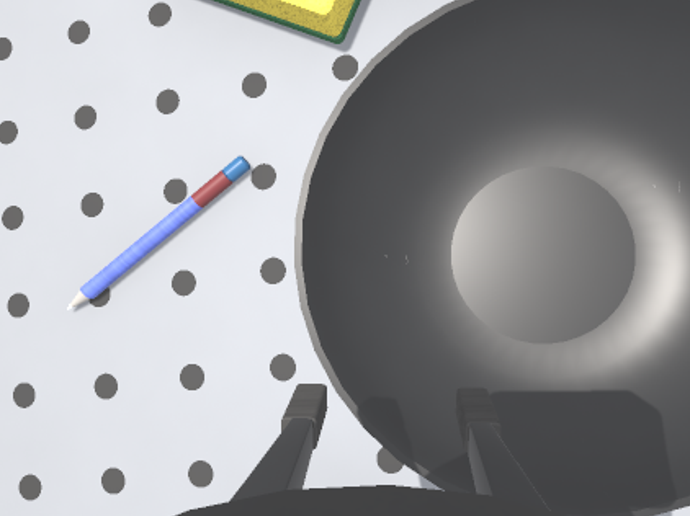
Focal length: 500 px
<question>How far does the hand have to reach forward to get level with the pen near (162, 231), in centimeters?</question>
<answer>12 centimeters</answer>
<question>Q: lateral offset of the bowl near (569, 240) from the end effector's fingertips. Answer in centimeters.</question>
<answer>8 centimeters to the right</answer>
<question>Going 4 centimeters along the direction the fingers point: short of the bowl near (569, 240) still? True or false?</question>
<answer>true</answer>
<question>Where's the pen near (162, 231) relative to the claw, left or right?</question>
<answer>left</answer>
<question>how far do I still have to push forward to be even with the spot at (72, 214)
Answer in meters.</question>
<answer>0.14 meters</answer>
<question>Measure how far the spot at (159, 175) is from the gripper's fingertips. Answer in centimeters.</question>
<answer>19 centimeters</answer>
